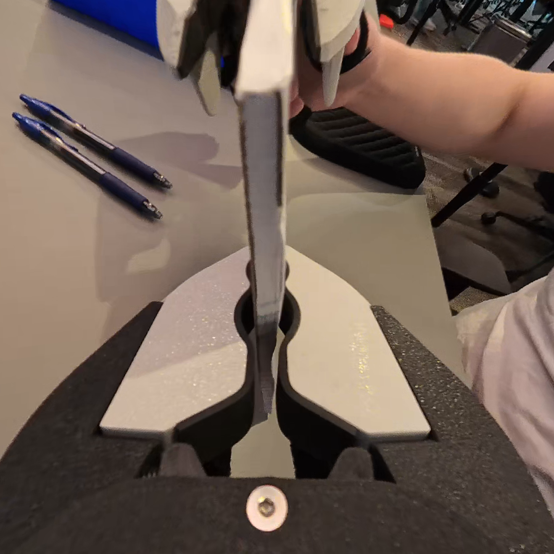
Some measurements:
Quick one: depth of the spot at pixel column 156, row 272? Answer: Approximately 238 mm.
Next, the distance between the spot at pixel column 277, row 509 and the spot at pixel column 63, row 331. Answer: Approximately 191 mm.
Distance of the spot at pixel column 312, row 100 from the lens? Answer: Approximately 235 mm.
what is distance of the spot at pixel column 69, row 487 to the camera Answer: Approximately 55 mm.
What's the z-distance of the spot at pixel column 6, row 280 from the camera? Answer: Approximately 199 mm.
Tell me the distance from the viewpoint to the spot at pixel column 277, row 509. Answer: Approximately 52 mm.
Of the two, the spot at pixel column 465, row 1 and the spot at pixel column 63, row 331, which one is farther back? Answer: The spot at pixel column 465, row 1.
